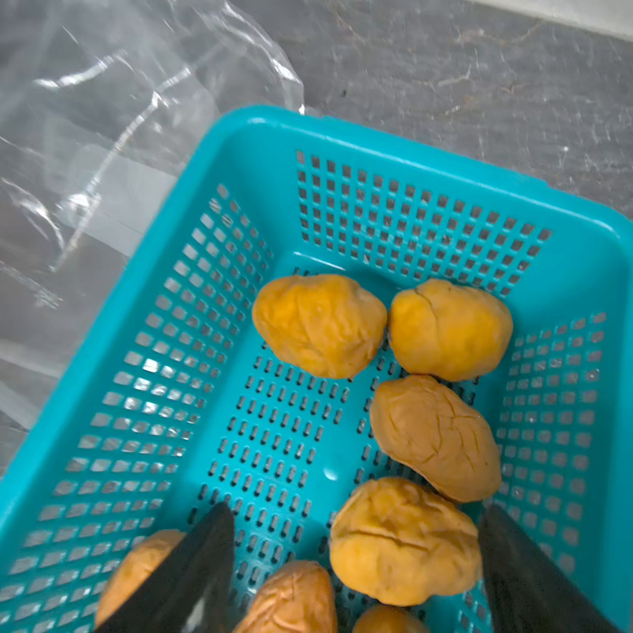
Measured in the wrist cam image, the potato at column 405, row 555's vertical distance from the end effector's aim line is 9.8 cm down.
Measured against the claw, the teal basket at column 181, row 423 lies left.
The forward offset of the teal basket from the gripper's fingertips along the tool axis is 11.5 cm.
